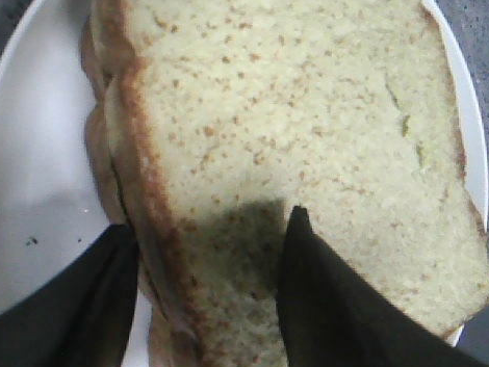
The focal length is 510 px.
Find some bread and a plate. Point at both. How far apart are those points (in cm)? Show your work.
Bread: at (272, 70), depth ~ 13.0 cm
Plate: at (35, 215), depth ~ 13.4 cm
Difference in the image plane ~ 7.2 cm
Depth difference = 13.4 - 13.0 = 0.4 cm
Straight-line distance = sqrt(difference in the image plane**2 + depth difference**2) = sqrt(7.2**2 + 0.4**2) = 7.2 cm
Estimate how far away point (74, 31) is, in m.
0.138
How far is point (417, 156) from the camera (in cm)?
15.5
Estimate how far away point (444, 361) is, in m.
0.071
